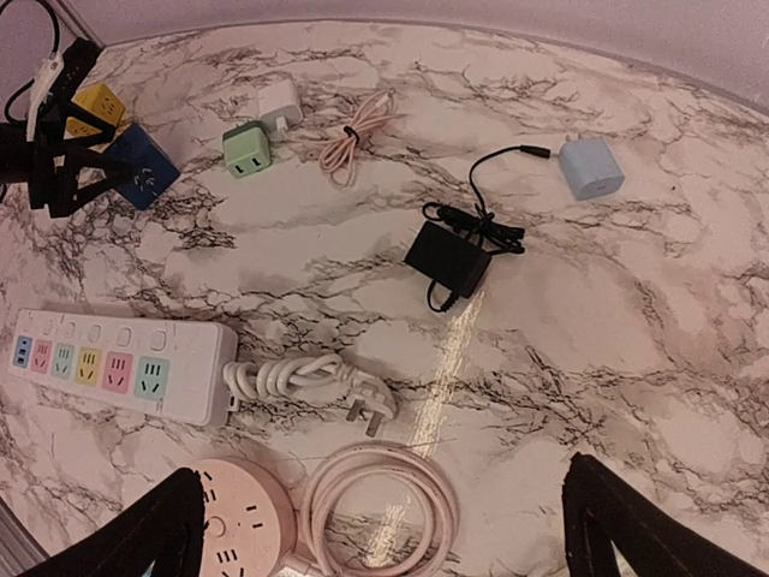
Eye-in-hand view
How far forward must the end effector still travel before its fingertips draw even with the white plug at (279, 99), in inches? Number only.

14.0

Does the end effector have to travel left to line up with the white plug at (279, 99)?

yes

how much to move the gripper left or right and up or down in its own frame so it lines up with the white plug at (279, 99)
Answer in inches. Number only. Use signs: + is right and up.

(-3.7, 3.5)

